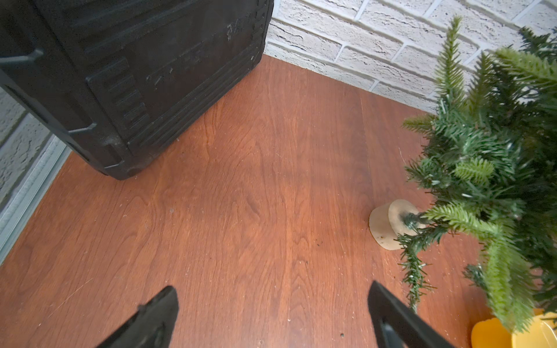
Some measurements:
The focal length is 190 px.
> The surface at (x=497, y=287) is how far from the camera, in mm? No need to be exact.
125
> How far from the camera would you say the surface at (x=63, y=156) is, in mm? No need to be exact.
271
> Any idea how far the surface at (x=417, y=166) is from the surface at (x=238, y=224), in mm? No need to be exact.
239
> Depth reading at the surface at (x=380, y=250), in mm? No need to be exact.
344
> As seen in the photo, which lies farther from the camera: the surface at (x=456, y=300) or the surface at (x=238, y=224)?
surface at (x=456, y=300)
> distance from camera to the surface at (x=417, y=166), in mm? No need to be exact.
208
